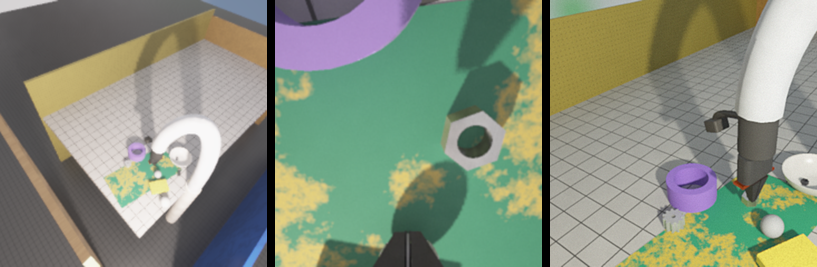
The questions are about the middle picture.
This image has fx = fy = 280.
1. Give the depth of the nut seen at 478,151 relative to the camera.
172 mm
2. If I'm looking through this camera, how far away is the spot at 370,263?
207 mm
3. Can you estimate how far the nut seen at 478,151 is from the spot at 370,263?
120 mm
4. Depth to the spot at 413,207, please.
193 mm
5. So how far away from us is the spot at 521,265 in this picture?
212 mm
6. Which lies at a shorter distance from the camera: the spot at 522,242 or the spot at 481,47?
the spot at 481,47
